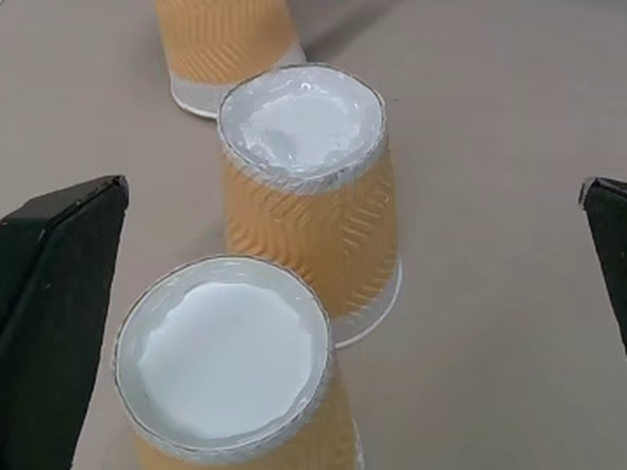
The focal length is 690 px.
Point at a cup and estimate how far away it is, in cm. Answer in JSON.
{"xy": [309, 194], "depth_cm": 20.2}
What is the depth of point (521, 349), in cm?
24.3
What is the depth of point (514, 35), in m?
0.362
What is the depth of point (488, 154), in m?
0.308
